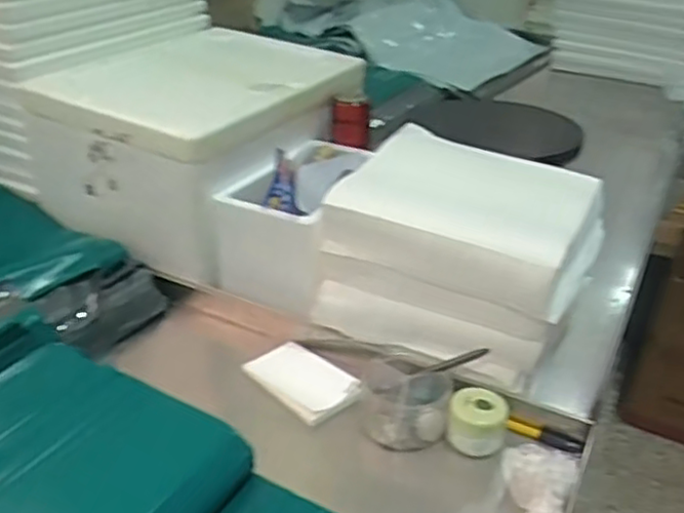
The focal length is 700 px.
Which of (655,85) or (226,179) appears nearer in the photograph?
(226,179)

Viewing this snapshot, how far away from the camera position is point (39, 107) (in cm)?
97.2

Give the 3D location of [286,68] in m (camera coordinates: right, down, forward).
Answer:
(-0.091, -0.310, 1.160)

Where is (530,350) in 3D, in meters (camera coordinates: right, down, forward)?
(0.204, 0.102, 0.761)

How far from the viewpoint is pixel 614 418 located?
2060 mm

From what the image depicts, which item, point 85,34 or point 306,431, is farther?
point 85,34

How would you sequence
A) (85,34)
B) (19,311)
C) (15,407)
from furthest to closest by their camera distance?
(85,34) → (19,311) → (15,407)

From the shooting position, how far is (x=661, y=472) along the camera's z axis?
1.89 m

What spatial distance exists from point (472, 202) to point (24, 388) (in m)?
0.53

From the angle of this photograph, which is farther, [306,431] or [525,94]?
[525,94]

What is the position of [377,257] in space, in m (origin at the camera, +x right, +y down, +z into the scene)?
(0.040, 0.001, 0.783)

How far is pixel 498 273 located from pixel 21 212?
0.72 m

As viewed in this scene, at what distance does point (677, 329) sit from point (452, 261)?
1338 millimetres

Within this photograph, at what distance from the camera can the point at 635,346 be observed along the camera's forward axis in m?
1.92

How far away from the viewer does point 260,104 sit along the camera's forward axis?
1.00m

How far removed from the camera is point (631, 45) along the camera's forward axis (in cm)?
188.1

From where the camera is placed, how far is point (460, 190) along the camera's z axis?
82.6cm

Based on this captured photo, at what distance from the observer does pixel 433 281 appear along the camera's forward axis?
0.77 meters

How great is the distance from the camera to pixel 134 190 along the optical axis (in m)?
0.95

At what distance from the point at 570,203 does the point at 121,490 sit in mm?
579

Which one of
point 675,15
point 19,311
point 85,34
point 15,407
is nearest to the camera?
point 15,407

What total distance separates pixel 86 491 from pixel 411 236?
409 mm

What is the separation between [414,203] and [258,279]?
24.4cm
